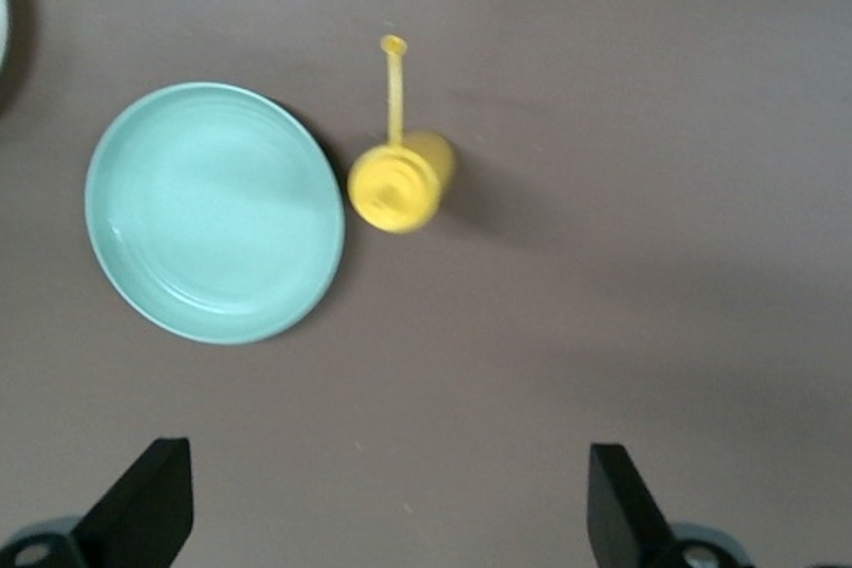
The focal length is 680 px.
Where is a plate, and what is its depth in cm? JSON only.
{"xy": [213, 195], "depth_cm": 52.4}
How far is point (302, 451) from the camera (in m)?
0.56
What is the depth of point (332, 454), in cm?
56.2
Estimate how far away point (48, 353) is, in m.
0.57
